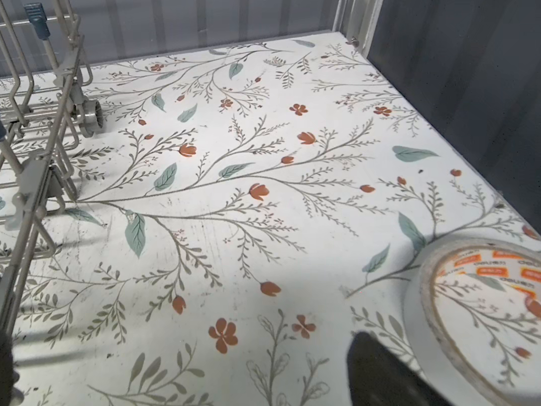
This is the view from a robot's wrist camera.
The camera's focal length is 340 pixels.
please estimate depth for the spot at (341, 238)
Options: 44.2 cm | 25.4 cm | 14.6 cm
25.4 cm
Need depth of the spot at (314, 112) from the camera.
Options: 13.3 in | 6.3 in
13.3 in
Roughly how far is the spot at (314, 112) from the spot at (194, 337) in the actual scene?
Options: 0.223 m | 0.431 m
0.223 m
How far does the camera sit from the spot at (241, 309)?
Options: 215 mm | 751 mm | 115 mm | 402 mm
215 mm
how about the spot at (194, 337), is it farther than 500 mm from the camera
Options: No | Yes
No
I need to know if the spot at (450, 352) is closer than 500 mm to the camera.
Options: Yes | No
Yes
